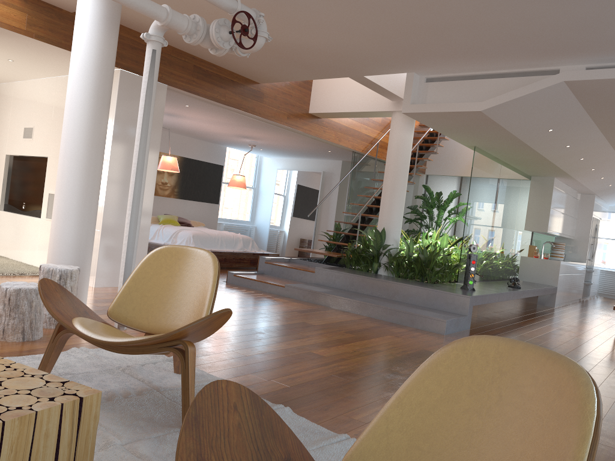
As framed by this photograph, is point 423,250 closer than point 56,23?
No

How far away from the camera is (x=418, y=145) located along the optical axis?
913cm

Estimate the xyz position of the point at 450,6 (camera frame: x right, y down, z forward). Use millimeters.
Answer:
(1081, -1695, 4035)

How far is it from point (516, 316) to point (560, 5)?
478 cm

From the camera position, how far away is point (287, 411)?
8.66ft

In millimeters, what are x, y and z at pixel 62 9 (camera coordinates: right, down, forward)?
(-2268, -2051, 4935)

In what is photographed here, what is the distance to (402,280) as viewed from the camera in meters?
6.70

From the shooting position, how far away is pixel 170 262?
9.62 feet

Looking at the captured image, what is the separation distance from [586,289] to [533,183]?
3481 millimetres

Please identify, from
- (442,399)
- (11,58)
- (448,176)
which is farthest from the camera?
(448,176)

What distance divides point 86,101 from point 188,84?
7.22 ft

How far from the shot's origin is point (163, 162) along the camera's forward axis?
8280 mm

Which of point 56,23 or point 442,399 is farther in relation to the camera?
point 56,23

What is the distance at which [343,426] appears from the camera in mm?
2566

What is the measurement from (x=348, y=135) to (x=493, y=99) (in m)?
3.89

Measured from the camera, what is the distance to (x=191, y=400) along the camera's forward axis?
7.53 ft

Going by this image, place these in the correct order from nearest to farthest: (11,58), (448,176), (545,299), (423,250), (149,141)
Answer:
(149,141), (11,58), (423,250), (545,299), (448,176)

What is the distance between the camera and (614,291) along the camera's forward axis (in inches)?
518

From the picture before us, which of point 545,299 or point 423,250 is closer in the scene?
point 423,250

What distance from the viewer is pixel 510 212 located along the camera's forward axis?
8.90 meters

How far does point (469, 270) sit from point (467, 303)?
743 millimetres

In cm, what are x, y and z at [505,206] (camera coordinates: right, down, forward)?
(321, -38, 863)

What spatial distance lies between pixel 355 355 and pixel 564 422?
3.02 m
